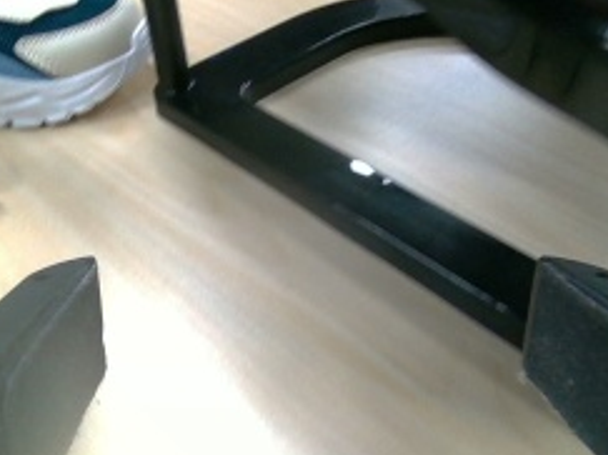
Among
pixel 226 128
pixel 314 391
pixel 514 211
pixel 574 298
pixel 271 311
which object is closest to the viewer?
pixel 574 298

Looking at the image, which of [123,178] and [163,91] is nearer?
[123,178]

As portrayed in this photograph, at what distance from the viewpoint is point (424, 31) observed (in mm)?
335

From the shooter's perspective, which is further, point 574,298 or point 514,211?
point 514,211

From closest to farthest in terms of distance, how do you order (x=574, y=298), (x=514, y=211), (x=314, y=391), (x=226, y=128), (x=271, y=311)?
(x=574, y=298) → (x=314, y=391) → (x=271, y=311) → (x=514, y=211) → (x=226, y=128)

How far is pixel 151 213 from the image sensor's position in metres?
0.228

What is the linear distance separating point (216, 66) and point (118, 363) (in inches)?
6.86

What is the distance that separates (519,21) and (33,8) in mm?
235

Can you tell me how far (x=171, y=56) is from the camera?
0.845 ft

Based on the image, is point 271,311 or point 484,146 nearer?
point 271,311

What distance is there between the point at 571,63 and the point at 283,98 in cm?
18.9

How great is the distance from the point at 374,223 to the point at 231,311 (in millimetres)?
62

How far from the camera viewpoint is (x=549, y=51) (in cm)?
11.8

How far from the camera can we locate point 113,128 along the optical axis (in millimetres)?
272

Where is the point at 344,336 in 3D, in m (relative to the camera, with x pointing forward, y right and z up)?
(0.184, 0.013, -0.037)

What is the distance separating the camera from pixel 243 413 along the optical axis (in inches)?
6.44

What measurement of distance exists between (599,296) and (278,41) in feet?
0.861

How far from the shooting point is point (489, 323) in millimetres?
183

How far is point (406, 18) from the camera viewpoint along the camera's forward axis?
0.329 meters

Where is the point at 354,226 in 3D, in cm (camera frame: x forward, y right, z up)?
(21.0, 1.9, 0.0)

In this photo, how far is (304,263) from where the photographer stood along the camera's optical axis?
207mm

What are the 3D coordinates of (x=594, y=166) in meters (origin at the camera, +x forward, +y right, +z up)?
(0.246, 0.125, 0.026)

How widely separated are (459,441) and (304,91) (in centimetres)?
19.7
